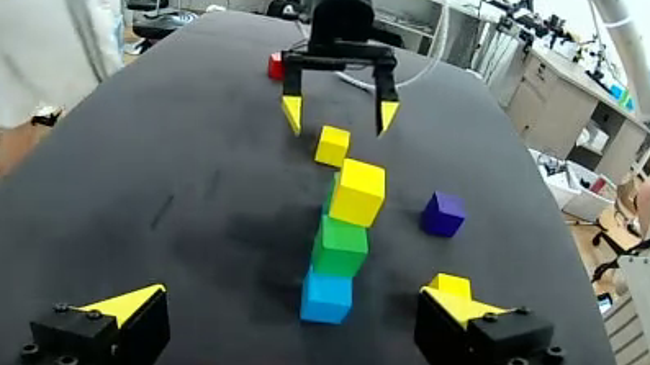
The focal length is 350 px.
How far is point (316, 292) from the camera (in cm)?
22.0
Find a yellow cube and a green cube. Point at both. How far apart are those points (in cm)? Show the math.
Yellow cube: at (357, 200), depth: about 21.9 cm
Green cube: at (343, 244), depth: about 21.7 cm
Gap in the image plane: about 3.0 cm
Depth gap = 21.9 - 21.7 = 0.2 cm
Distance = sqrt(gap in the image plane^2 + depth gap^2) = sqrt(3.0^2 + 0.2^2) = 3.0 cm
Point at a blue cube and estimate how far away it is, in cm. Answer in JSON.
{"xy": [328, 293], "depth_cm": 22.0}
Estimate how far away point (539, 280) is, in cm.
28.9
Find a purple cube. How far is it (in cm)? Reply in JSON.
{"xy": [444, 215], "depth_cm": 30.5}
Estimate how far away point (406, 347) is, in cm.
22.5
